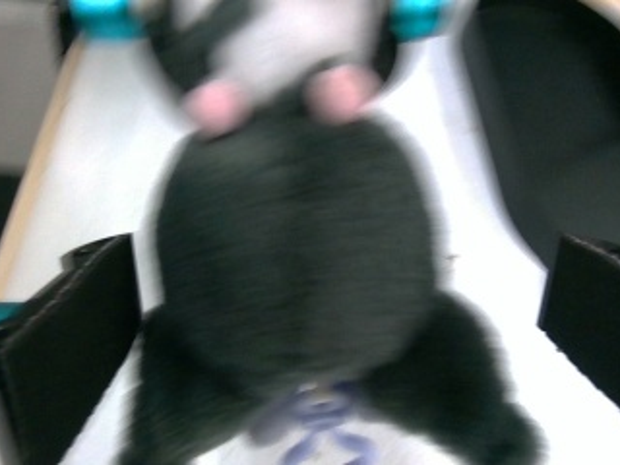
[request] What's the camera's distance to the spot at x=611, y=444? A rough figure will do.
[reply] Approximately 9 inches
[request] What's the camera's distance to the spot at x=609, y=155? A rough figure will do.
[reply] Approximately 13 inches
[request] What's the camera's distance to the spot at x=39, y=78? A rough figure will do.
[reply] Approximately 42 inches
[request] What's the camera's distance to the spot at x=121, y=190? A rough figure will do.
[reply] Approximately 10 inches
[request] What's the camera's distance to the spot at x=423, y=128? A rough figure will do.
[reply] Approximately 13 inches
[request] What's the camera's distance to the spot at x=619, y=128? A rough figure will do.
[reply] Approximately 14 inches
